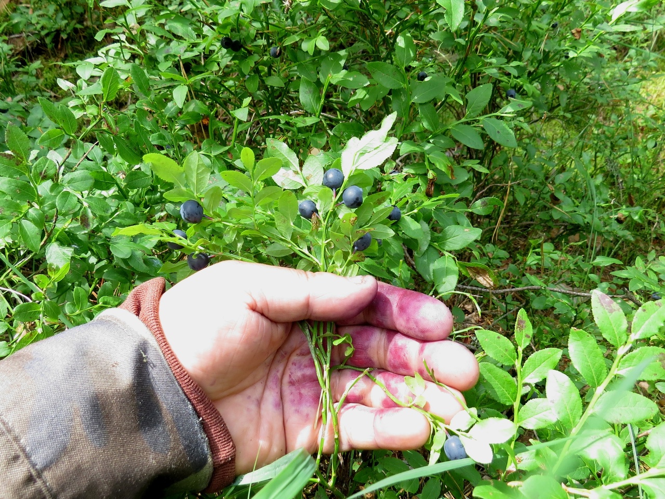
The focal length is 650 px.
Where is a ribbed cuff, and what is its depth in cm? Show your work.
Pixel: (189, 387)
Edges: (140, 285), (231, 481)
Size in the image = sqrt((231 - 140)^2 + (481 - 285)^2) = 216 px
Physical size: about 10.0 cm
Depth = focal length * physical size / size in the image = 650 * 10.0 / 216 = 30.1 cm
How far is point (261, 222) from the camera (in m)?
0.290
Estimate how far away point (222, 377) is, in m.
0.309
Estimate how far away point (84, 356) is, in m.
0.284
